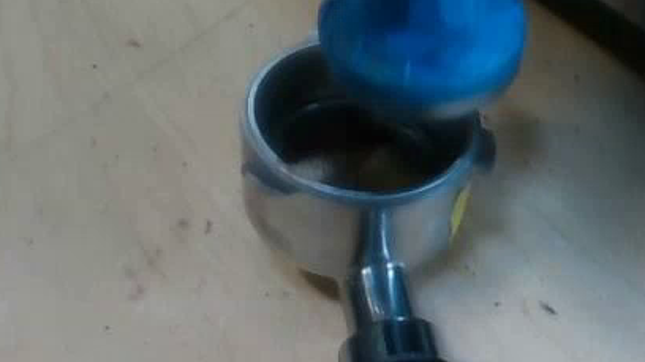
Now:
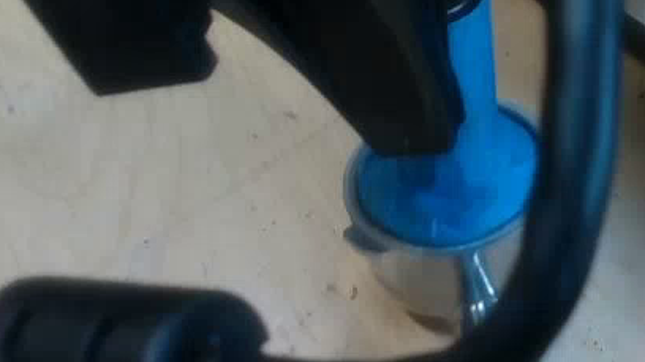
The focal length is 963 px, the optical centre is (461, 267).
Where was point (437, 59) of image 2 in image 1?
moved
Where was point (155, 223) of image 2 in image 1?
out of view
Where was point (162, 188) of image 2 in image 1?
out of view
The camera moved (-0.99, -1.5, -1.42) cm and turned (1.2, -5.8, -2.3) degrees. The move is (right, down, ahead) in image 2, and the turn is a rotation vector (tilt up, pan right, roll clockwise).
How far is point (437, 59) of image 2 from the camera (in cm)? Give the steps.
In image 1: it moved, so can't triangulate
Estimated depth ≈ 19.6 cm
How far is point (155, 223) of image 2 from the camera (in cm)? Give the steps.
In image 1: out of view, so can't triangulate
Estimated depth ≈ 30.6 cm
